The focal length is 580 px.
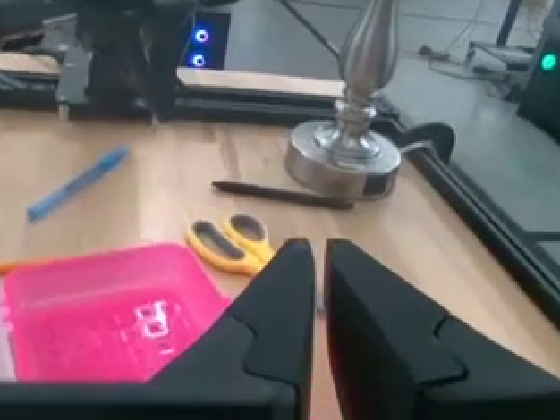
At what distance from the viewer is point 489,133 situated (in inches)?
138.93

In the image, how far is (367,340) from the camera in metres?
0.08

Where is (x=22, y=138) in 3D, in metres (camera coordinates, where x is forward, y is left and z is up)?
(0.597, 0.272, 0.076)

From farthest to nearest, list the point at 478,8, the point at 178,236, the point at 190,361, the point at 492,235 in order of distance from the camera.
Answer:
the point at 478,8 → the point at 492,235 → the point at 178,236 → the point at 190,361

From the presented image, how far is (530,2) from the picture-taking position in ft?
15.45

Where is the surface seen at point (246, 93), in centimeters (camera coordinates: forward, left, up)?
(77.6, 4.6, 15.8)

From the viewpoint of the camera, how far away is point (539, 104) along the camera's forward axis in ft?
12.29

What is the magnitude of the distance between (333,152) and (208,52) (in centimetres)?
239.2

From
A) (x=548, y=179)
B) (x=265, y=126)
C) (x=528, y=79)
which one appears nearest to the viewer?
(x=265, y=126)

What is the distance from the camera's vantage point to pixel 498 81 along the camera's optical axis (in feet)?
14.30

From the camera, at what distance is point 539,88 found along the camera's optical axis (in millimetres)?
3748

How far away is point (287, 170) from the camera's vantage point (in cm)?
64.7

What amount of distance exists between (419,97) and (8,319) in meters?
3.75

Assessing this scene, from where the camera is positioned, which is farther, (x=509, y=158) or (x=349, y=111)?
(x=509, y=158)

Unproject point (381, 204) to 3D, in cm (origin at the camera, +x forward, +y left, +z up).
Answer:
(62.0, -10.7, 0.6)

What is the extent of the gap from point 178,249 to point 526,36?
4.99m

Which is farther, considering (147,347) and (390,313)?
(147,347)

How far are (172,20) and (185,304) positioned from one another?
20.2cm

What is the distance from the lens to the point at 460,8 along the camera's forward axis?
5.07m

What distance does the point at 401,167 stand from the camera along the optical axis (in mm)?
712

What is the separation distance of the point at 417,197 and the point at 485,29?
484.1cm

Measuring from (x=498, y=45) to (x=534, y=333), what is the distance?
472.7cm

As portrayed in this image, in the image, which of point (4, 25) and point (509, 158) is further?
point (509, 158)
